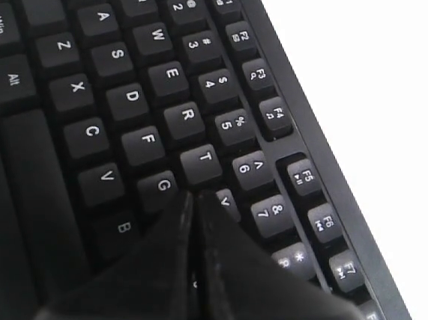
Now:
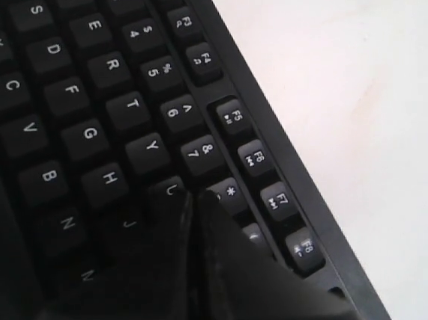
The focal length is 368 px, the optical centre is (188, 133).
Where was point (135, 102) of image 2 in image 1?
[208, 155]
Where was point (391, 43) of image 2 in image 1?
out of view
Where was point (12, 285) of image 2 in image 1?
out of view
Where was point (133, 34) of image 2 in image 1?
[208, 84]
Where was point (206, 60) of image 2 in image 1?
[278, 115]
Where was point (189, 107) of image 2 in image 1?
[260, 163]
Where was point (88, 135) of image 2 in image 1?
[161, 186]
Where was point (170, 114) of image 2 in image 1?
[242, 169]
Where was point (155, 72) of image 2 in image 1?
[228, 124]
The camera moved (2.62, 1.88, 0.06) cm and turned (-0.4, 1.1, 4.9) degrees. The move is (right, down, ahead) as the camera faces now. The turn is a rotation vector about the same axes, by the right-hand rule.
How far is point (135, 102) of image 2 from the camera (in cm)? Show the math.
Match in image 1: (208, 155)
Lens distortion: small
With the camera's turn undone = (208, 155) rotated by (0.4, -1.1, -4.9) degrees = (203, 151)
Disparity in x = 203 - 135 = 68 px
Pixels from centre = 203 - 188 = 15 px
Depth = (focal length * move right - pixels from centre * move ahead) / disparity = (368 * 2.62 - 15 * 0.06) / 68 = (964.16 - 0.9) / 68 = 963.26 / 68 = 14.2 cm
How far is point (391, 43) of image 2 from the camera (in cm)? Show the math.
Match in image 1: out of view, so can't triangulate
Depth ≈ 20.9 cm
